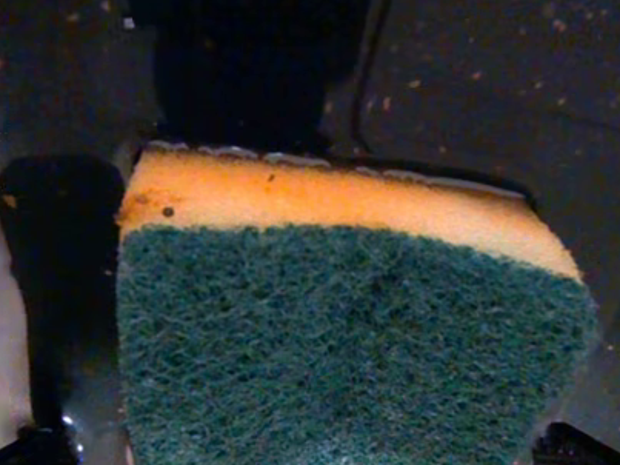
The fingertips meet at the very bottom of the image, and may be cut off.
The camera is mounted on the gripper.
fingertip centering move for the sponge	0.7 cm to the right, 4.0 cm up
